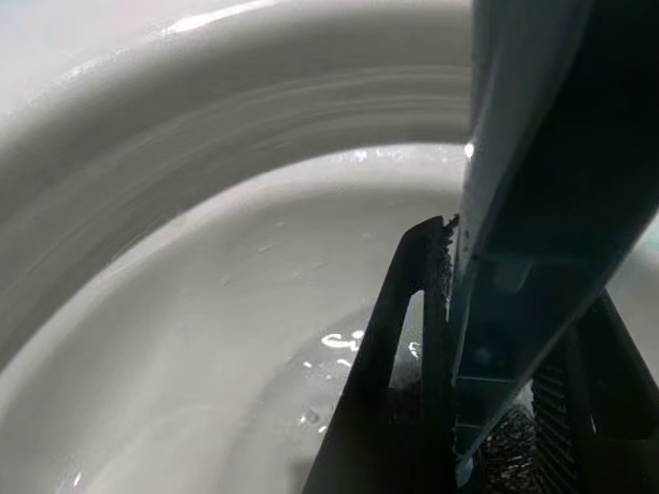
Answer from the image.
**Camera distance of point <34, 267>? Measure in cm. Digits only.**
18

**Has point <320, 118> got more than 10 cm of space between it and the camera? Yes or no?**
yes

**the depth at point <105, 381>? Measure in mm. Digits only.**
208

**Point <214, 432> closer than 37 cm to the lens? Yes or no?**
yes

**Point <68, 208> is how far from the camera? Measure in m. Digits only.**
0.17

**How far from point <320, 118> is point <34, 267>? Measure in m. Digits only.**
0.09

